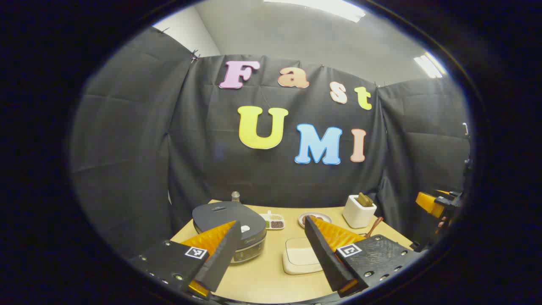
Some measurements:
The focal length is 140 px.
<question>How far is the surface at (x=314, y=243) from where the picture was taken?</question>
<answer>Maybe 108 mm.</answer>
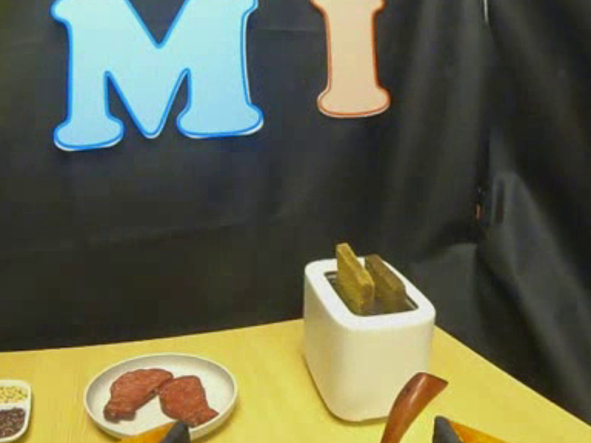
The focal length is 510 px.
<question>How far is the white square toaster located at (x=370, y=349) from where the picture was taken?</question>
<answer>Maybe 512 mm.</answer>
